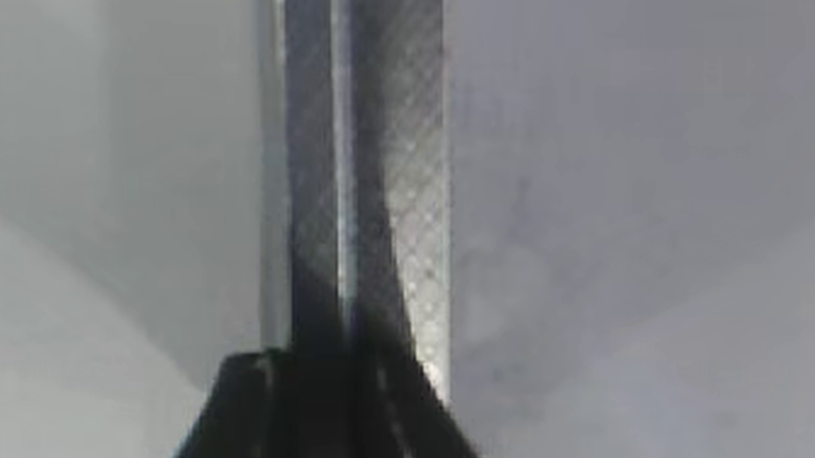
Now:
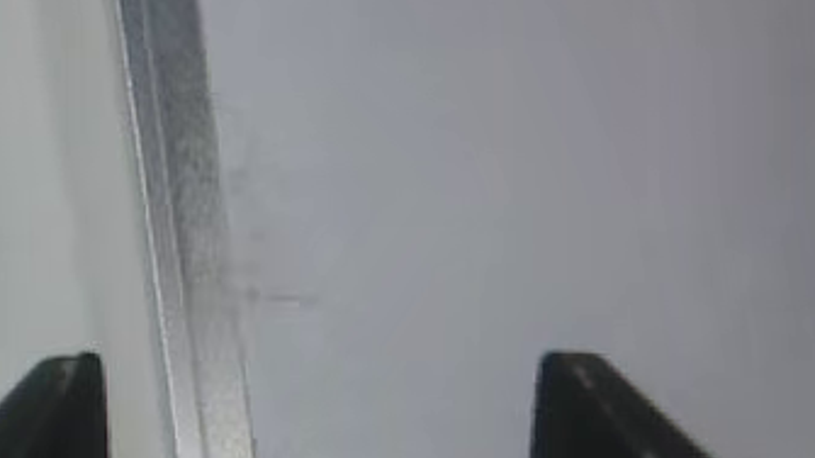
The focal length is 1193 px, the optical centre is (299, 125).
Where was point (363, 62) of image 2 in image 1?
[752, 36]
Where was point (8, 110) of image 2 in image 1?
[28, 89]
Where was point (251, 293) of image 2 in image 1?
hidden
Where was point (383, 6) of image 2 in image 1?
out of view
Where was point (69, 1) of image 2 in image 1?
out of view
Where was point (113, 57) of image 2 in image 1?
out of view
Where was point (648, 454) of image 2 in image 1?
on the gripper
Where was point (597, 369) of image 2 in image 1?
on the gripper
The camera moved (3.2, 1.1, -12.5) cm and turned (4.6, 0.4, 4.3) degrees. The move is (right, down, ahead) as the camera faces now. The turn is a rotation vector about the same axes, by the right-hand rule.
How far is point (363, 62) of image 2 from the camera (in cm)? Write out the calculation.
Same point in image 1: (752, 36)
Lens distortion: small
Corrected for the turn = (752, 36) rotated by (-4.6, -0.4, -4.3) degrees = (736, 99)
Shift in x = 736 - 363 = 373 px
Pixels from centre = 736 - 299 = 437 px
Depth = (focal length × move right - pixels from centre × move ahead) / shift = (1193 × 3.2 - 437 × (-12.5)) / 373 = (3817.6 - (-5462.5)) / 373 = 9280.1 / 373 = 24.9 cm
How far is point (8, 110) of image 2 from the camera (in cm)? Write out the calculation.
Same point in image 1: (28, 89)
Lens distortion: small
Corrected for the turn = (28, 89) rotated by (-4.6, -0.4, -4.3) degrees = (20, 206)
Shift in y = 206 - 110 = 96 px
Pixels from centre = 206 - 125 = 81 px
Depth = (focal length × move down - pixels from centre × move ahead) / shift = (1193 × 1.1 - 81 × (-12.5)) / 96 = (1312.3 - (-1012.5)) / 96 = 2324.8 / 96 = 24.2 cm
